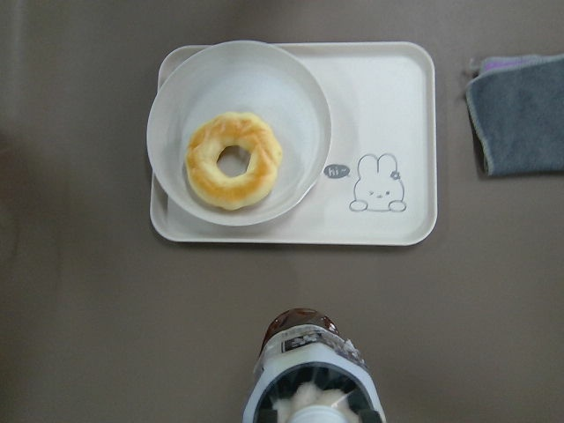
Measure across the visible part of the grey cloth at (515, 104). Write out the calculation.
Physical span ≈ 12.8 cm
Opposite edges: (514, 58), (517, 174)
Apparent span = √((517 − 514)² + (174 − 58)²) = 116 px
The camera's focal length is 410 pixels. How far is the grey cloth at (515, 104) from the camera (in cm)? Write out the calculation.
Distance = focal length × physical span / apparent span = 410 × 12.8 / 116 = 45.2 cm
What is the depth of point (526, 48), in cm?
44.8
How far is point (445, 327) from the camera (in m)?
0.422
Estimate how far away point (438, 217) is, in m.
0.436
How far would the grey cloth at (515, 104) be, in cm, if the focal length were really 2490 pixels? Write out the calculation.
Distance = focal length × physical span / apparent span = 2490 × 12.8 / 116 = 274.8 cm
